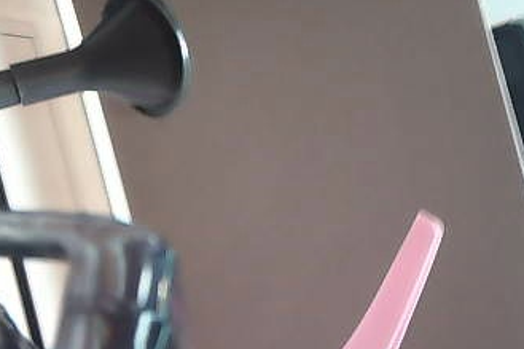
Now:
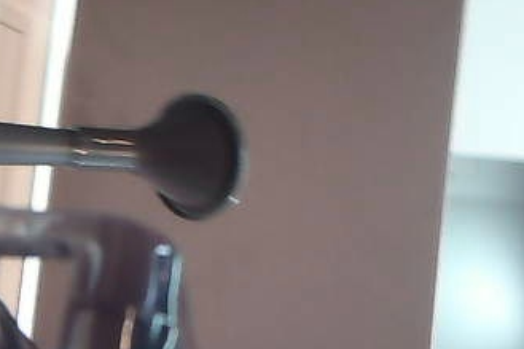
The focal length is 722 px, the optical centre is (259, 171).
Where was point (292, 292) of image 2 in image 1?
[368, 182]
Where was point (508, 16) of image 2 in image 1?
out of view
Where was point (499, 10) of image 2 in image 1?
out of view
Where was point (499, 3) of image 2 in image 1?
out of view
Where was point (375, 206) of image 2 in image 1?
[416, 64]
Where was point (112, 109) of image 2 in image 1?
hidden
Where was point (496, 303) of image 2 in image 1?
out of view
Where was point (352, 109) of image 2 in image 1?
out of view
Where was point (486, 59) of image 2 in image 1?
out of view
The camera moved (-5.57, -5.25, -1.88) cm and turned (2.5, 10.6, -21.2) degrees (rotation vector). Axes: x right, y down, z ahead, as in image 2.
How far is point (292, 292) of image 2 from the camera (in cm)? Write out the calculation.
Same point in image 1: (368, 182)
Lens distortion: small
Corrected for the turn = (368, 182) rotated by (-2.5, -10.6, 21.2) degrees = (220, 227)
Shift in x = 220 − 292 = -72 px
Pixels from centre = 220 − 259 = -39 px
Depth = (focal length × move right − pixels from centre × move ahead) / shift = (722 × (-5.57) − (-39) × (-1.88)) / (-72) = (-4021.54 − 73.32) / (-72) = -4094.86 / (-72) = 56.9 cm
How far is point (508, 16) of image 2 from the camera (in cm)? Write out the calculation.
Same point in image 1: out of view, so can't triangulate
Estimated depth ≈ 203.9 cm
